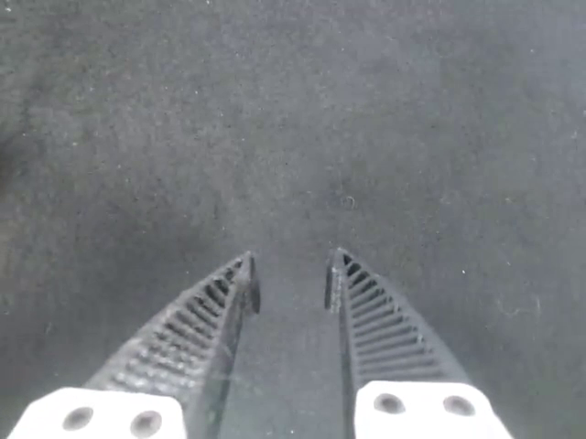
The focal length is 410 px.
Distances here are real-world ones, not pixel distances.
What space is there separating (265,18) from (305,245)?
4.17 inches

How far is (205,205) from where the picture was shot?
0.183m

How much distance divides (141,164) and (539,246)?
6.99 inches

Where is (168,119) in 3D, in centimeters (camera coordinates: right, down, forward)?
(-5.4, -4.2, 18.7)

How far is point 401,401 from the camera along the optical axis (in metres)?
0.076

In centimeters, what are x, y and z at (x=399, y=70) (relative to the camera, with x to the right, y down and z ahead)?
(5.1, -6.4, 18.9)

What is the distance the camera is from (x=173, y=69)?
0.189 meters

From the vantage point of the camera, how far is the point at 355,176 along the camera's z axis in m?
0.184

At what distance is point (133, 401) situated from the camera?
7.5 cm

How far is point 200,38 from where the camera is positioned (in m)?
0.191

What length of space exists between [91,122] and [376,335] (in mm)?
157

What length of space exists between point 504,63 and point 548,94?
0.024 meters

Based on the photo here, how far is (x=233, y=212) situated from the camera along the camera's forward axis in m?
0.182

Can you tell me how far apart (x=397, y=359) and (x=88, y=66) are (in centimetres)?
18.0

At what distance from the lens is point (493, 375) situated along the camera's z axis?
0.175m

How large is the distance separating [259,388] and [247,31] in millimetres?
158

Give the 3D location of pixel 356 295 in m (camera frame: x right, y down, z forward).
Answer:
(0.019, 0.023, 0.113)

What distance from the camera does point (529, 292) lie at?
17.9 cm
